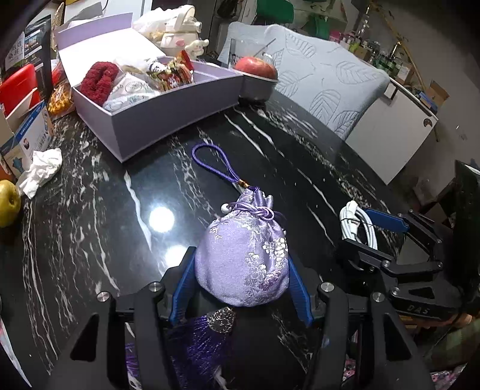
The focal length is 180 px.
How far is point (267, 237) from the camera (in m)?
0.109
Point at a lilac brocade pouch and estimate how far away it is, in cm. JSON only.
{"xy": [242, 251], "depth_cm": 9.9}
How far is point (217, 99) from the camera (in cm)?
24.2
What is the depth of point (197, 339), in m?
0.089
